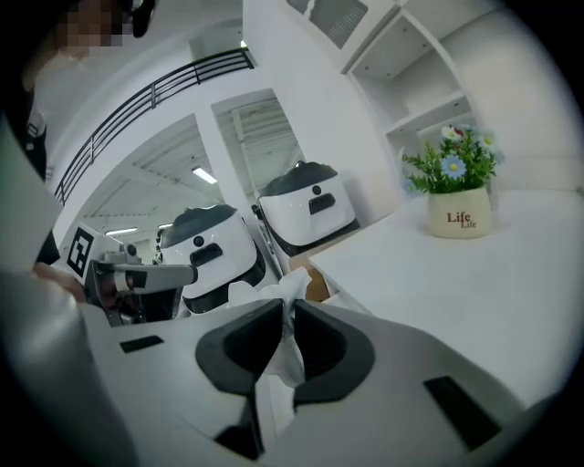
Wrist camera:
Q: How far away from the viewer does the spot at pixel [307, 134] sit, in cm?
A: 116.7 cm
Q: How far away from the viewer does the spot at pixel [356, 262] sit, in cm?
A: 24.3 cm
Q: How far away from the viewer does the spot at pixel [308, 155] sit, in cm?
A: 133.8 cm
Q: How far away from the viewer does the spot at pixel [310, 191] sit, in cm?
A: 71.5 cm
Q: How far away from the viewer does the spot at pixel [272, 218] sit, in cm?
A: 82.0 cm
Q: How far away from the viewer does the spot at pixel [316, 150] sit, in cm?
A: 117.2 cm
